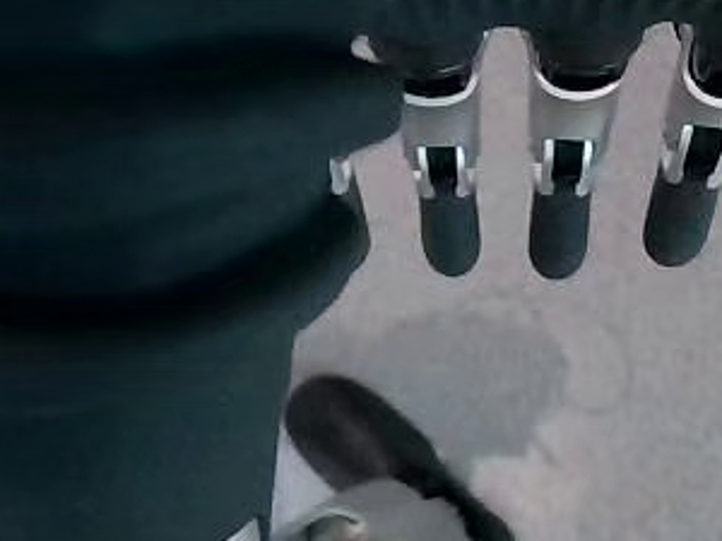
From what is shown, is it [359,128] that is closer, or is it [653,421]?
[359,128]

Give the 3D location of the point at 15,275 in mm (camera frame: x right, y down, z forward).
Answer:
(-26, 1, 66)

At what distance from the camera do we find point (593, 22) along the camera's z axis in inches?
3.74

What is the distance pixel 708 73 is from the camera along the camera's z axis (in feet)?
0.44

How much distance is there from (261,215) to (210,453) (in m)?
0.03

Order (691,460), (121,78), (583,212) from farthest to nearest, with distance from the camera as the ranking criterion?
(691,460) → (583,212) → (121,78)

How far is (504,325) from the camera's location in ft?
1.81

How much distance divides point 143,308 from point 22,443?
0.71 inches

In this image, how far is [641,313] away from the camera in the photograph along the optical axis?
0.54 metres

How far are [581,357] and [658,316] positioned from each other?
6.4 cm

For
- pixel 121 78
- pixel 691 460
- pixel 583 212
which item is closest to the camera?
pixel 121 78

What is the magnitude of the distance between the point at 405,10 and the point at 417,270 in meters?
0.48

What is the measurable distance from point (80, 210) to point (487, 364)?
504 millimetres

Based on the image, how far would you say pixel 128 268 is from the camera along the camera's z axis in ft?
0.22

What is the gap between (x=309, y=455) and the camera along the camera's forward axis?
0.54m

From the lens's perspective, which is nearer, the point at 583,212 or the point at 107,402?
the point at 107,402

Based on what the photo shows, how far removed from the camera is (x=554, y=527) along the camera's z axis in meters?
0.51

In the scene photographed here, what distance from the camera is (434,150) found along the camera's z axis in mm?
172

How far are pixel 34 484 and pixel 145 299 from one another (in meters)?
0.02

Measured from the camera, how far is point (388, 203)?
585 millimetres

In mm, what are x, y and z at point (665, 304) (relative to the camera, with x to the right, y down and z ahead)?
(221, 21, 536)

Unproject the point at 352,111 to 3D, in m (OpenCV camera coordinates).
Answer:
(0.000, -0.014, 0.073)

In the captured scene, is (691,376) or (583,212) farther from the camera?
(691,376)
